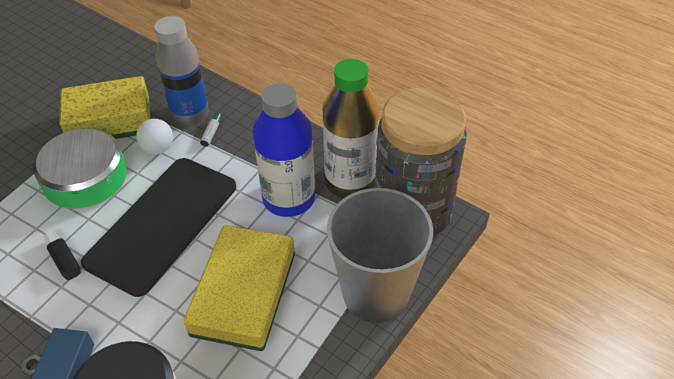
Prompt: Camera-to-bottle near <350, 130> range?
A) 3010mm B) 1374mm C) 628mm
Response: C

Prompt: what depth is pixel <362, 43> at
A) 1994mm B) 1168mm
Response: A

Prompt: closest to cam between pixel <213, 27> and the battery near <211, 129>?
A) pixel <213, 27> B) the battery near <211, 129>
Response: B

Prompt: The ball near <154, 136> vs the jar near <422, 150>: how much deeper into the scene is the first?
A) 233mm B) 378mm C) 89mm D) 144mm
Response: D

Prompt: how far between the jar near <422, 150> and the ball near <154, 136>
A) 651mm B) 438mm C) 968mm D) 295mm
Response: D

